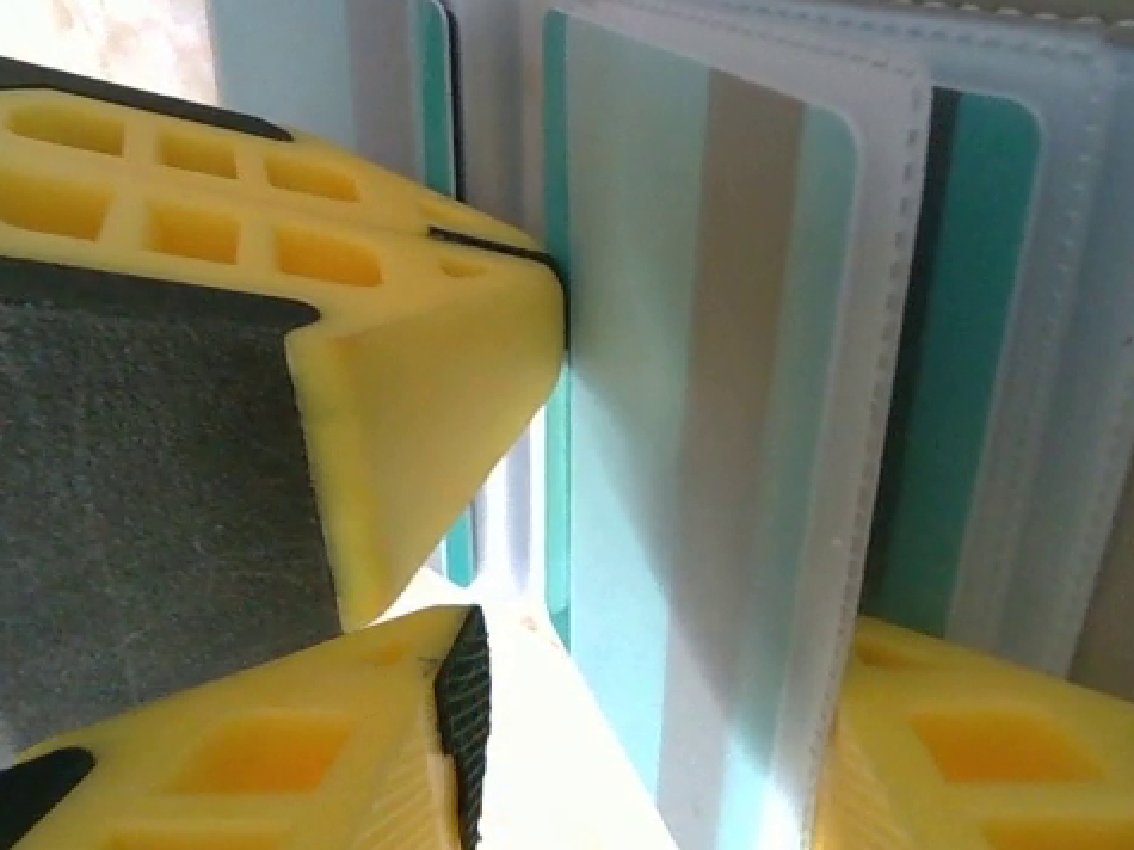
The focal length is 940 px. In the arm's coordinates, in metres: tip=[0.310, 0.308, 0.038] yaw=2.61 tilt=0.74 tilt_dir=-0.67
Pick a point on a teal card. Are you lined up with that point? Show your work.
Teal card: pixel (686, 430)
Going straight down, the gripper lands at: (669, 622)
Offset right in the image ≈ 0.001 m
Offset up in the image ≈ 0.022 m
Image right, in the arm's axes = (cos(yaw), sin(yaw)) = (cos(2.61), sin(2.61)) = (-0.862, 0.507)
Image up, in the arm's axes = (-sin(yaw), cos(yaw)) = (-0.507, -0.862)
Move = offset right × image right + offset up × image up = 0.001 × (-0.862, 0.507) + 0.022 × (-0.507, -0.862) = (-0.012, -0.018) m
Goal = tip + move = (0.310, 0.308) + (-0.012, -0.018) = (0.298, 0.290) m
Distance to move = √((-0.012)² + (-0.018)²) = 0.022 m
Lined up (within 0.02 m)? 0.022 ≥ 0.02, so no
